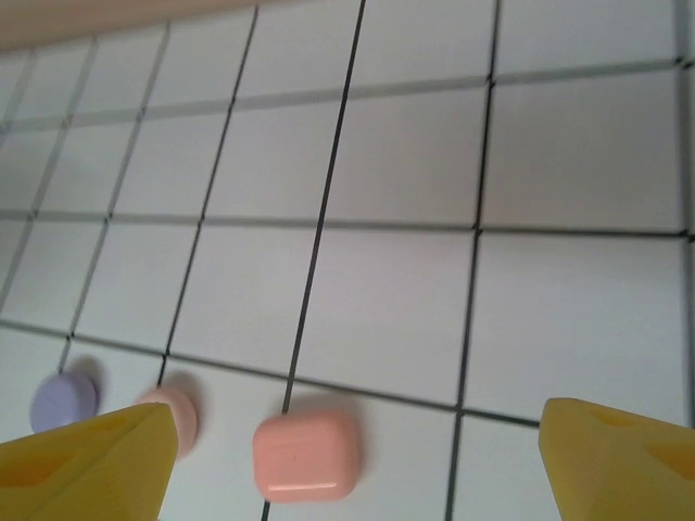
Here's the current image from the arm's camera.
### Seen through the front of a slide of this image, which side holds the lilac round case @ <63, 402>, left or right?
A: right
B: left
B

### Where, right or left, would the lilac round case @ <63, 402> be in a top-bottom flipped copy of the picture?
A: right
B: left
B

